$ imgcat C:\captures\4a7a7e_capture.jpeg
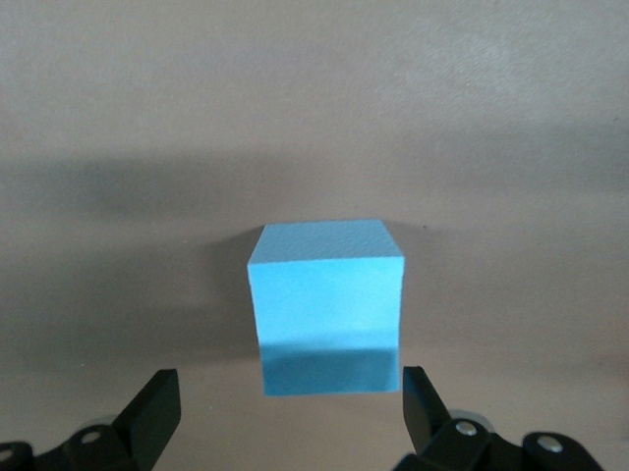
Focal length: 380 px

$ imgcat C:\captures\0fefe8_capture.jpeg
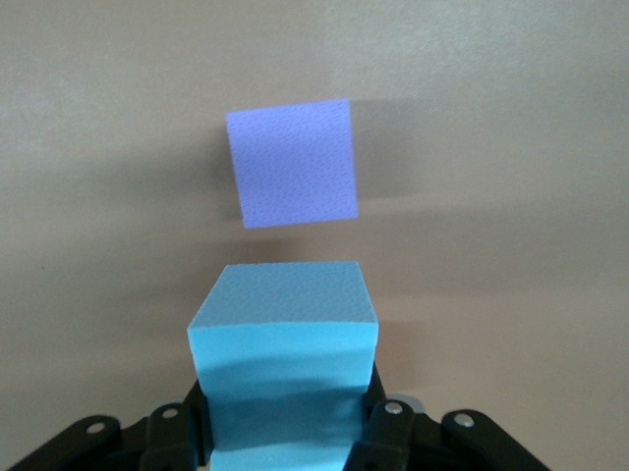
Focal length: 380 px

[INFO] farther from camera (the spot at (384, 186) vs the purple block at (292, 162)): The spot at (384, 186).
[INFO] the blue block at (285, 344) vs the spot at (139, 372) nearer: The blue block at (285, 344).
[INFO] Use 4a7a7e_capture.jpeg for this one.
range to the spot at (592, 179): 19.4 cm.
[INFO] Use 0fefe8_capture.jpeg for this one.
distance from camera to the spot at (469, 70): 22.7 cm.
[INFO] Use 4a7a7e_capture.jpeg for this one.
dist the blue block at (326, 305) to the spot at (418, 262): 8.3 cm.
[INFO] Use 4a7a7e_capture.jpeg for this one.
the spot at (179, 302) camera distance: 21.3 cm.
